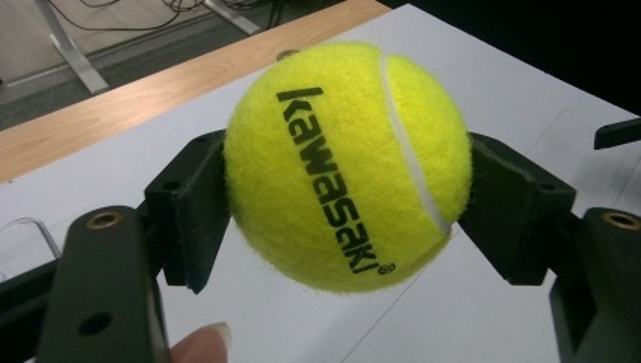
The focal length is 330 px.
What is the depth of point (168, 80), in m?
0.43
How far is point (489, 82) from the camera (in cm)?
45.1
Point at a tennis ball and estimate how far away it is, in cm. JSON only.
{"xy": [348, 153], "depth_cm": 7.6}
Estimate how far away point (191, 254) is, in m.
0.08
